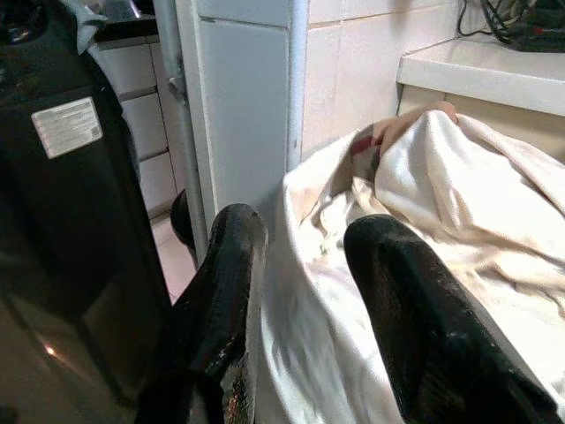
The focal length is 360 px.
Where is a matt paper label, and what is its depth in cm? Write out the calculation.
Pixel: (66, 127)
Edge pixels: (39, 137), (98, 117)
Size in pixels = sqrt((98 - 39)^2 + (137 - 117)^2) = 62 px
True size: about 6.4 cm
Distance = focal length * true size / size in pixels = 360 * 6.4 / 62 = 37.2 cm
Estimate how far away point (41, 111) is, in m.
0.35
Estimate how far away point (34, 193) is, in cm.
37.5
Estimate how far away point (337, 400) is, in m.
0.20
